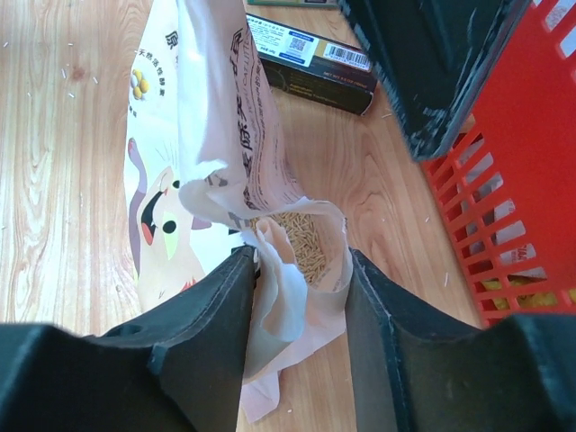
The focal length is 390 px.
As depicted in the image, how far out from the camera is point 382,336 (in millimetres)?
76

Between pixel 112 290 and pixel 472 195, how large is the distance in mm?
282

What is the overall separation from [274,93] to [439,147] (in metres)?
0.27

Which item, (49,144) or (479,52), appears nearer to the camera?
(479,52)

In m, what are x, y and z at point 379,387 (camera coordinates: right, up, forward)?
(0.019, -0.036, 0.082)

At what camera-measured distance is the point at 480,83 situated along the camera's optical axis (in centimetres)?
12.5

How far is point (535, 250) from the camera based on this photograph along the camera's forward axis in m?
0.22

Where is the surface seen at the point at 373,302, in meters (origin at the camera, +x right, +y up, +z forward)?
(0.020, -0.021, 0.091)

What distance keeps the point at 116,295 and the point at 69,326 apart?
1.52 inches

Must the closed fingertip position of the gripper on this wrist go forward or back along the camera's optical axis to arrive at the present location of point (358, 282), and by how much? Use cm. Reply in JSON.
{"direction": "back", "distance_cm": 4.1}

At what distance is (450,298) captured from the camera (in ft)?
1.05

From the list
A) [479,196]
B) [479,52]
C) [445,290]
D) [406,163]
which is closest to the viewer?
[479,52]

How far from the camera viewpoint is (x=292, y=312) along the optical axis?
0.432ft

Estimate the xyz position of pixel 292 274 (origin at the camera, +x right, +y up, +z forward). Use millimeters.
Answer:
(1, -20, 132)

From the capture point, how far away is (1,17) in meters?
0.38

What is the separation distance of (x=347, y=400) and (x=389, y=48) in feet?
0.82

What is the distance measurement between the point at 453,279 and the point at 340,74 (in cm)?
20.5

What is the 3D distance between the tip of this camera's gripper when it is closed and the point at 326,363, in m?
0.18

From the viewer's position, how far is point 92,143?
345 mm

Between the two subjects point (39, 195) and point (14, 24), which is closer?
point (39, 195)

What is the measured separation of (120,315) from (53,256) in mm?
74

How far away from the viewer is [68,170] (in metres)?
0.34

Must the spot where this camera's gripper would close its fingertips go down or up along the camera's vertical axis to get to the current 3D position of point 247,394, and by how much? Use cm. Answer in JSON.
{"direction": "down", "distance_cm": 11.4}

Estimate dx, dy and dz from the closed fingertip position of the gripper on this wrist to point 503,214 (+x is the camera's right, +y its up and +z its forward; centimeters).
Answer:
(14.4, 1.8, 10.0)

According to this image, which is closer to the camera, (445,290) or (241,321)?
(241,321)

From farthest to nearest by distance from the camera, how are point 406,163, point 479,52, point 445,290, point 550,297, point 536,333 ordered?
point 406,163
point 445,290
point 550,297
point 479,52
point 536,333

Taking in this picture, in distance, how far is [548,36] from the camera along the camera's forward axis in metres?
0.17
